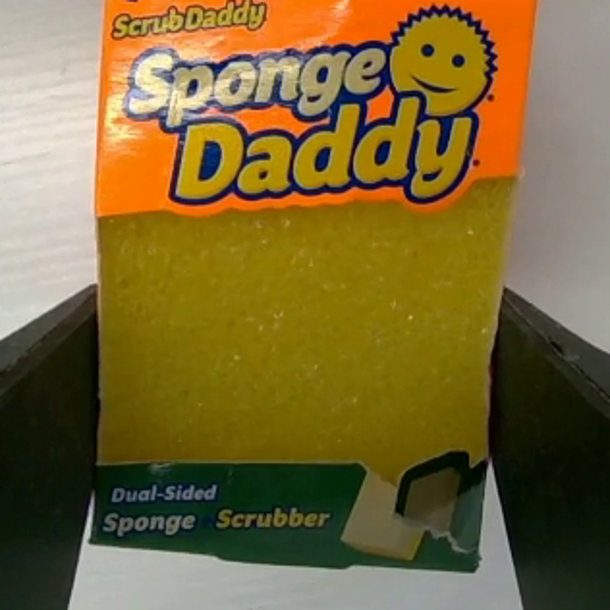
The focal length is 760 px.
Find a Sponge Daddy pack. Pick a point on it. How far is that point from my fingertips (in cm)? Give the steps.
Where the fingertips would meet: pixel (293, 304), depth ≈ 14.9 cm
Sponge Daddy pack: pixel (319, 20), depth ≈ 11.9 cm
Ahead = object depth - fingertip depth = 11.9 - 14.9 = -3.0 cm
Right of the fingertips ≈ 0.5 cm
Down from the fingertips ≈ -4.9 cm
Straight-line distance = √(ahead² + right² + down²) = √((-3.0)² + 0.5² + (-4.9)²) = 5.8 cm
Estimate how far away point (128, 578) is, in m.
0.231
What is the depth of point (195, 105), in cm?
12.0
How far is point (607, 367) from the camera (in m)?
0.103
